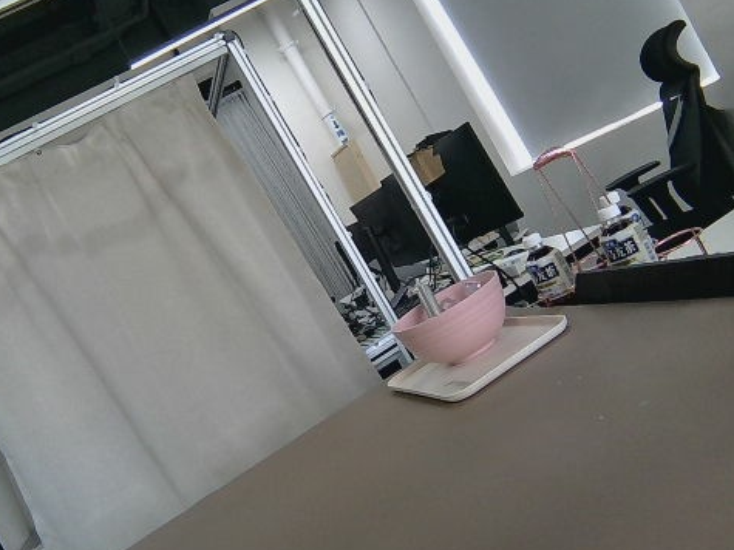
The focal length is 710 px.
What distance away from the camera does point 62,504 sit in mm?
1723

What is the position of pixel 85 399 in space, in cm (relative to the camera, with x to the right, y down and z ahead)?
(-70.2, 31.1, 174.8)

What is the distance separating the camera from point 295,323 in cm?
187.7

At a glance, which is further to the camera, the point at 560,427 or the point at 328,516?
the point at 328,516

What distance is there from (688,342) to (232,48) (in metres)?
1.536

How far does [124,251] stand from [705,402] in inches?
59.02

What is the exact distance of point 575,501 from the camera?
0.587 m

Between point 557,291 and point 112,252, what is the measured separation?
113.7 centimetres

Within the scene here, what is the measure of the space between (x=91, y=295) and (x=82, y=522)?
0.563 meters

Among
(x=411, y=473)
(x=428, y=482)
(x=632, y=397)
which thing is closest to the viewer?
(x=632, y=397)

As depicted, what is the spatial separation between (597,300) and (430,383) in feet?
0.924

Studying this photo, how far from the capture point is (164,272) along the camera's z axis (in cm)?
182.3

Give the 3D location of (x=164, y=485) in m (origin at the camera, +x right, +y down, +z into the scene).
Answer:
(-0.511, 0.533, 1.775)

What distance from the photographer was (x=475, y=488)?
0.705 metres

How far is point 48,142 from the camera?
1805 mm

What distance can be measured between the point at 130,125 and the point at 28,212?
339 millimetres

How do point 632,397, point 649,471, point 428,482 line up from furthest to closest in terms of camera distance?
point 428,482, point 632,397, point 649,471

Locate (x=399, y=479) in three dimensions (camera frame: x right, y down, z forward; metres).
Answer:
(0.038, 0.239, 0.834)

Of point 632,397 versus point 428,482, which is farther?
point 428,482

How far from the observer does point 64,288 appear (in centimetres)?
174.8

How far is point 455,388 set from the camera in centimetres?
104.1

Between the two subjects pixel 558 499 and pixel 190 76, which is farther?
pixel 190 76

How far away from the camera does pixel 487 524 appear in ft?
2.054
